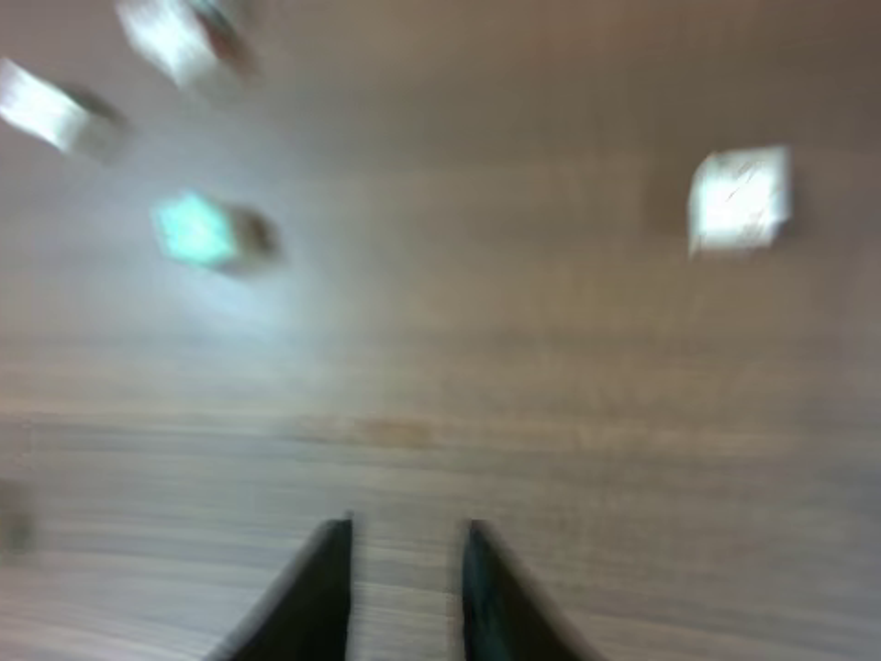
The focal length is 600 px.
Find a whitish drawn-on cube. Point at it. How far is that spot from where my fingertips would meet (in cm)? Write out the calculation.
Where the fingertips would meet: at (406, 547), depth ≈ 9.5 cm
Whitish drawn-on cube: at (22, 98), depth ≈ 40.6 cm
Forward = object depth - fingertip depth = 40.6 - 9.5 = 31.1 cm
Right of the fingertips ≈ -26.4 cm
Down from the fingertips ≈ -19.3 cm
Straight-line distance = sqrt(forward^2 + right^2 + down^2) = sqrt(31.1^2 + (-26.4)^2 + (-19.3)^2) = 45.1 cm
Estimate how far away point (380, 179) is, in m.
0.34
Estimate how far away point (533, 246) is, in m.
0.32
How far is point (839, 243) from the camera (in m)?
0.28
